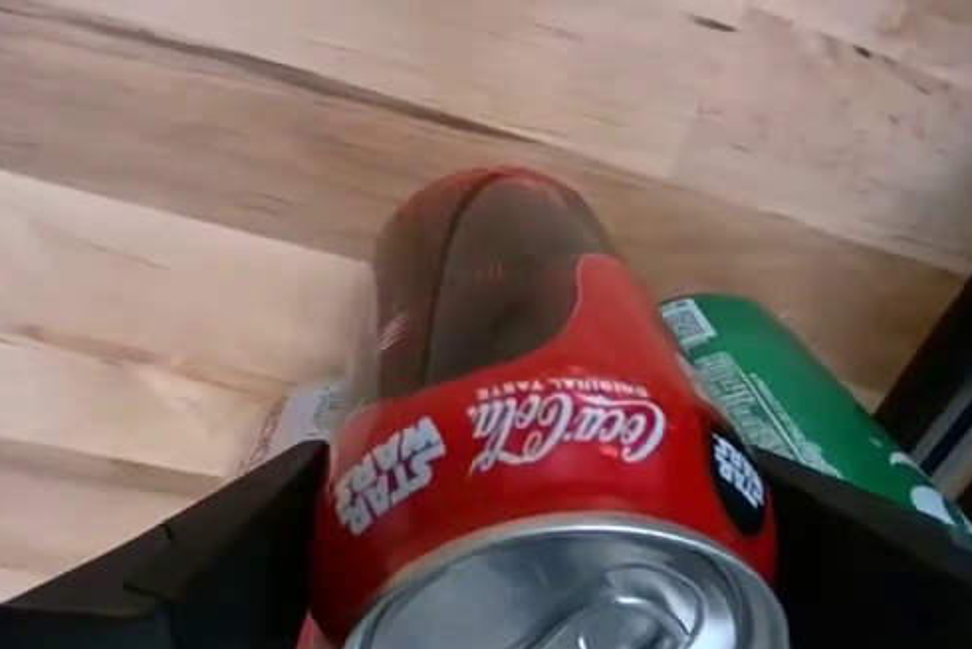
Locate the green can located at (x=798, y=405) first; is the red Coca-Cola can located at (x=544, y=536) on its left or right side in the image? Left.
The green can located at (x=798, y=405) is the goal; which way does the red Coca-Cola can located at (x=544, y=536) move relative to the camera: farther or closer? Farther.
